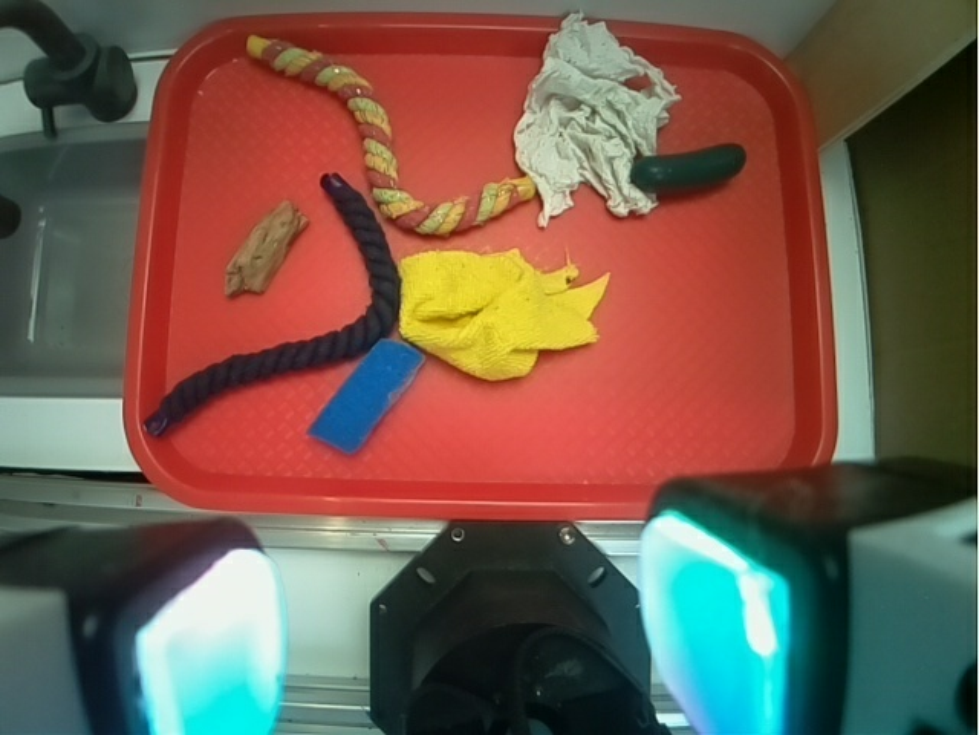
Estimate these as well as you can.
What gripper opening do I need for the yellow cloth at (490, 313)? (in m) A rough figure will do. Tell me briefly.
Maybe 0.08 m.
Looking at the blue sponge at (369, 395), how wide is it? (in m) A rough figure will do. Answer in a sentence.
That'd be about 0.03 m.
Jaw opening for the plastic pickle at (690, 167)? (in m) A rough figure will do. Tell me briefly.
About 0.02 m across.
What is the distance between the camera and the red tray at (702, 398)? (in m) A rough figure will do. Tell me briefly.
Estimated at 0.30 m.
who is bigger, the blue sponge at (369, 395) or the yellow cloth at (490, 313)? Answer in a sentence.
The yellow cloth is the larger one.
